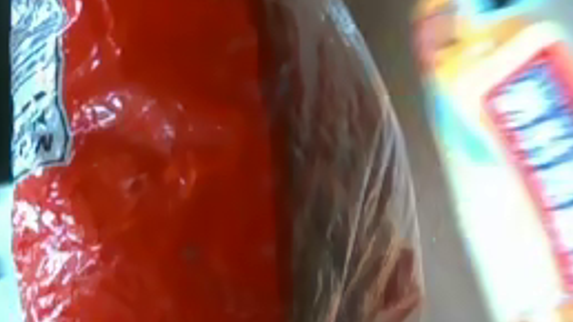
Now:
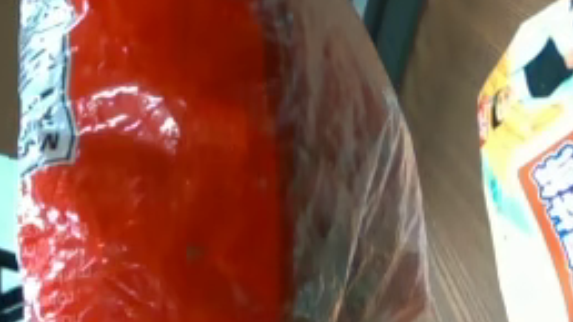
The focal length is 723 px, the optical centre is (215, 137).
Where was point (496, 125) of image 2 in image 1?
[446, 44]
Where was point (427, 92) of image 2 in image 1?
[356, 4]
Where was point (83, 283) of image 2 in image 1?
moved
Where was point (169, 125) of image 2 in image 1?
moved
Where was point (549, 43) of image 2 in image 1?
out of view
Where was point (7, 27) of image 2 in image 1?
out of view
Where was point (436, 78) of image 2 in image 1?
out of view
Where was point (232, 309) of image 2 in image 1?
on the gripper
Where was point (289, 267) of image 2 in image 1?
on the gripper
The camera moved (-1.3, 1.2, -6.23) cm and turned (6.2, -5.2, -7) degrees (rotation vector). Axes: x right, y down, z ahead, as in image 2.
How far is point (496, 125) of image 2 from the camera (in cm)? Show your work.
Same point in image 1: (446, 44)
Lens distortion: small
Corrected for the turn = (446, 44) rotated by (-6.2, 5.2, 7) degrees = (524, 154)
Shift in y = 154 - 125 = 29 px
Pixels from centre = 154 - 137 = 17 px
Depth = (focal length · move down - pixels from centre · move ahead) / shift = (723 · 1.2 - 17 · (-6.23)) / 29 = (867.6 - (-105.91)) / 29 = 973.51 / 29 = 33.6 cm
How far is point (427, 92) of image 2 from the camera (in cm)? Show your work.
Same point in image 1: (356, 4)
Lens distortion: small
Corrected for the turn = (356, 4) rotated by (-6.2, 5.2, 7) degrees = (434, 104)
Shift in y = 104 - 92 = 12 px
Pixels from centre = 104 - 137 = -33 px
Depth = (focal length · move down - pixels from centre · move ahead) / shift = (723 · 1.2 - (-33) · (-6.23)) / 12 = (867.6 - 205.59) / 12 = 662.01 / 12 = 55.2 cm
